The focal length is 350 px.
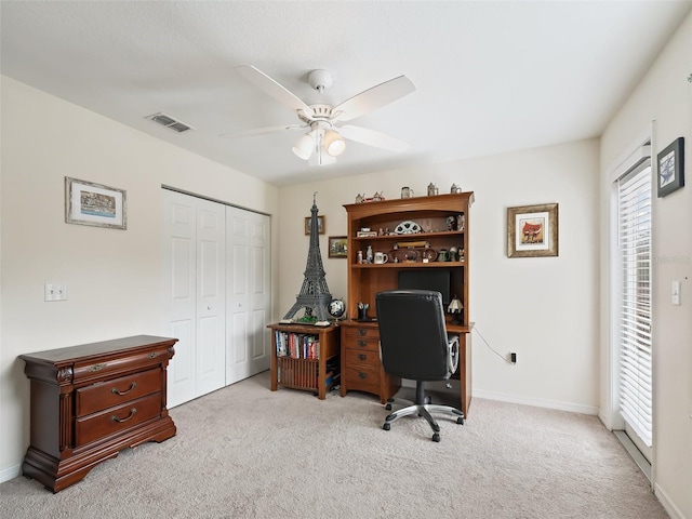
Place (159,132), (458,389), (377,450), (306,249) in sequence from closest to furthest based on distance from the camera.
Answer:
(377,450) < (159,132) < (458,389) < (306,249)

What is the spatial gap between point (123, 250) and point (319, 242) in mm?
2136

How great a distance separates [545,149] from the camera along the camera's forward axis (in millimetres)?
3295

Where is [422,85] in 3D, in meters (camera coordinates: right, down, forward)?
(0.49, -1.12, 2.25)

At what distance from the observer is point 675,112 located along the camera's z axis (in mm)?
1768

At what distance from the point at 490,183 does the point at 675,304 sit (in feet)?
6.75

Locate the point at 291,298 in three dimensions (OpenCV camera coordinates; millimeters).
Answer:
(-723, 523, 4625)

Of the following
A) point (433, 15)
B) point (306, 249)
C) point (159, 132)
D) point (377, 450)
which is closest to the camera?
point (433, 15)

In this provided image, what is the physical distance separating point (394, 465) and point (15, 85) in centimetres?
342

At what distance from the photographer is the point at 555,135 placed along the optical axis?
120 inches

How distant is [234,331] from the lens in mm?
4047

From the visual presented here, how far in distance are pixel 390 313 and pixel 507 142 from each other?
6.31 ft

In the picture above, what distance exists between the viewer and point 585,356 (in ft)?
10.3

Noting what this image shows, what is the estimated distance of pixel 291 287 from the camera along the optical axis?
15.2ft

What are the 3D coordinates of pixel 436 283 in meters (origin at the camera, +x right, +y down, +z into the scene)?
(0.92, 0.25, 3.58)

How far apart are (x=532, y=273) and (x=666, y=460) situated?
1.77 metres

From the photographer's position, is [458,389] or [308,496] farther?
[458,389]

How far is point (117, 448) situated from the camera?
7.55 feet

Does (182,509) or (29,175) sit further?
(29,175)

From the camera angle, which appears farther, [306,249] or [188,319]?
[306,249]

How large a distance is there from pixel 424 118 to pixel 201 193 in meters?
2.30

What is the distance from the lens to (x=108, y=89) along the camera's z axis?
2.30m

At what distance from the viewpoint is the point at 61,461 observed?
6.70 feet
